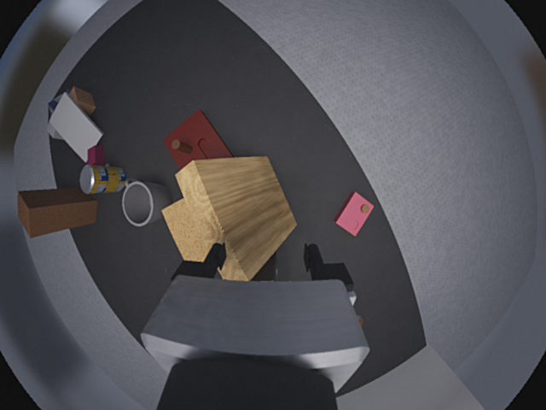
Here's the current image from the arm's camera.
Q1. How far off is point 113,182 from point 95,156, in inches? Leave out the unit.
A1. 5

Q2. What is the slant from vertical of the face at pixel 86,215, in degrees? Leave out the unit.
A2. 0

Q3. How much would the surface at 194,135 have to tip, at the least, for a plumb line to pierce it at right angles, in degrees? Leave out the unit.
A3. 0

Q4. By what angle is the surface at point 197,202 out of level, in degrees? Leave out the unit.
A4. 23

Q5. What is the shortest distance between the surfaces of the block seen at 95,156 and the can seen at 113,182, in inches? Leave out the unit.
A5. 2

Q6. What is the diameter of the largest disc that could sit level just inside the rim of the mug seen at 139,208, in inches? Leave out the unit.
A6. 3

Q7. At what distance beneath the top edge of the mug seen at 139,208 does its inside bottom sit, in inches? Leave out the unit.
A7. 3

